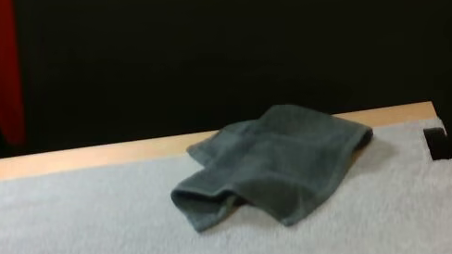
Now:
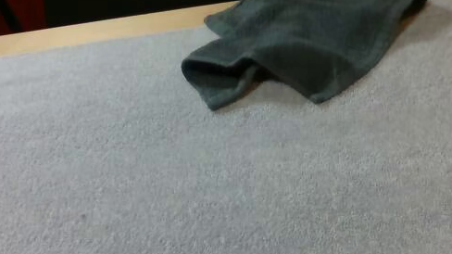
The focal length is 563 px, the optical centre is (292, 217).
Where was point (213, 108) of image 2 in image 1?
[199, 231]
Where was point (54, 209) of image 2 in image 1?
out of view
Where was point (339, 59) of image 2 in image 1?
[303, 189]
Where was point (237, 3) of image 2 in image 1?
[214, 133]
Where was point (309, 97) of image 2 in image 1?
[281, 221]
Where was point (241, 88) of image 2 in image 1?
[223, 213]
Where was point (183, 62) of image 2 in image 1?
[173, 191]
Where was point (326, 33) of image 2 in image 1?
[292, 166]
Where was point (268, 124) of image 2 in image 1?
[246, 245]
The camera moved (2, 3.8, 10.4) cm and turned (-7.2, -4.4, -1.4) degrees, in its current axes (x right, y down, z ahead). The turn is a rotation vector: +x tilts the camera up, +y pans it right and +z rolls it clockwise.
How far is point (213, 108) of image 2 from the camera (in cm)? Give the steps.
Match in image 1: (199, 231)
Lens distortion: small
Without the rotation = (199, 231) rotated by (7.2, 4.4, 1.4) degrees = (243, 158)
Parallax in y = 158 − 108 = 50 px
Pixels from centre = 158 − 217 = -59 px
Depth = (focal length × move down − pixels from centre × move ahead) ÷ parallax = (563 × 3.8 − (-59) × 10.4) ÷ 50 = (2139.4 − (-613.6)) ÷ 50 = 2753 ÷ 50 = 55.1 cm
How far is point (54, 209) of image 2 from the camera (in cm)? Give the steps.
Match in image 1: out of view, so can't triangulate
Depth by eye ≈ 49.7 cm
